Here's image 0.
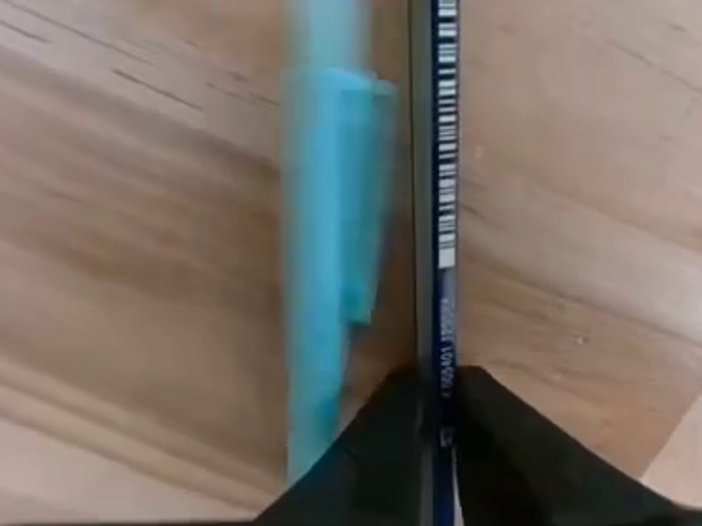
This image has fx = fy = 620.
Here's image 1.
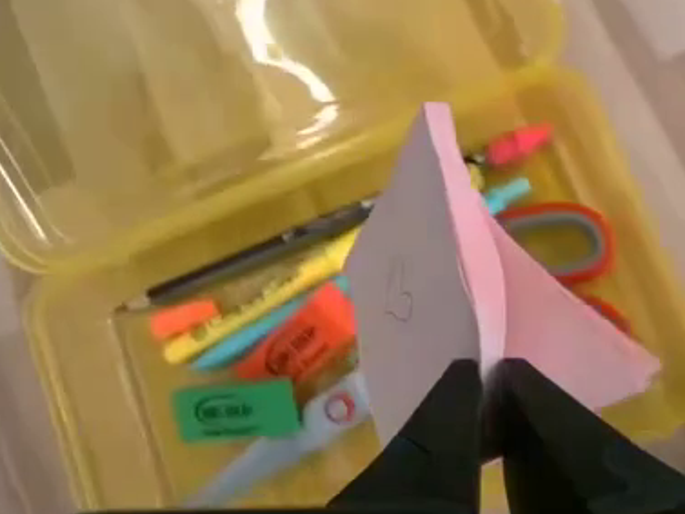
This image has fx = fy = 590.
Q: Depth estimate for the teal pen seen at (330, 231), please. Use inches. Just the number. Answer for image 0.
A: 3.5
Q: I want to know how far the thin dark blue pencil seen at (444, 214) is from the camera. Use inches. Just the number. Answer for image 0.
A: 3.4
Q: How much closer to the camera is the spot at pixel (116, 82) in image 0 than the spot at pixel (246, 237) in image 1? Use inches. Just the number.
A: 6.5
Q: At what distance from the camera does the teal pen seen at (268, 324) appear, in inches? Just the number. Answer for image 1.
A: 8.8
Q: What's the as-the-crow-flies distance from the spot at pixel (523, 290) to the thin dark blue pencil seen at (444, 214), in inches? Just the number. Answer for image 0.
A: 0.7
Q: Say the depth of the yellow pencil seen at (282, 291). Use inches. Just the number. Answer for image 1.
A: 8.7
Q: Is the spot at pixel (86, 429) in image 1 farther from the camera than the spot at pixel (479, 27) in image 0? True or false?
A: True.
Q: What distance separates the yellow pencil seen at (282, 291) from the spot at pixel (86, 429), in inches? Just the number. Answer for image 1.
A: 4.0
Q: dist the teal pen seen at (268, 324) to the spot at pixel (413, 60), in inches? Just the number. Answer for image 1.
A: 4.7
